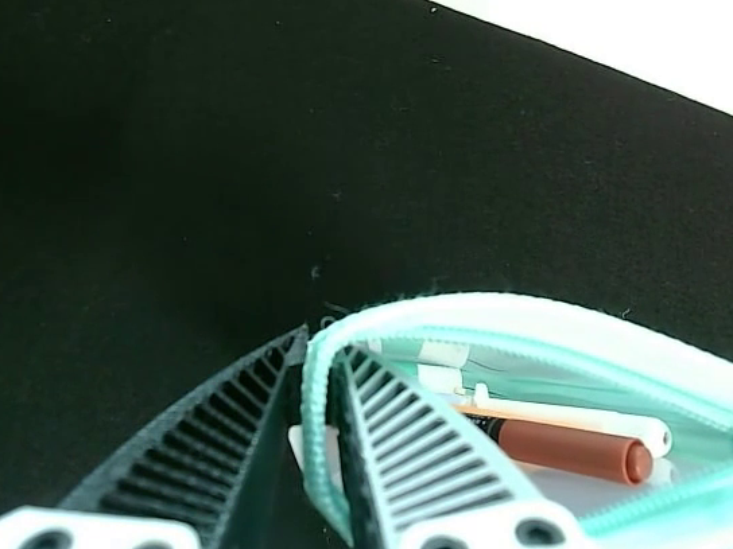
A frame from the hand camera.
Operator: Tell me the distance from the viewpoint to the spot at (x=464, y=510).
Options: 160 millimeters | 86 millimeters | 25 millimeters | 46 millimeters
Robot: 86 millimeters
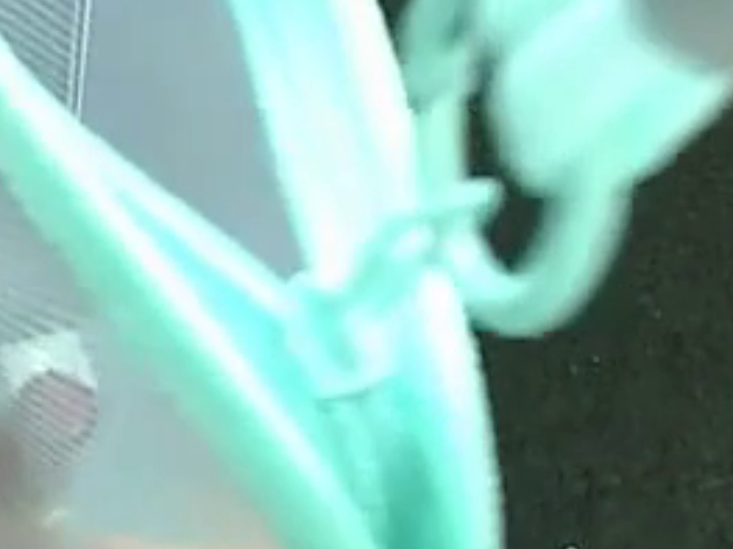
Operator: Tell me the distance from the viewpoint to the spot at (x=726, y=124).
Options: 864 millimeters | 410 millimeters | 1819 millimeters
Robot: 410 millimeters
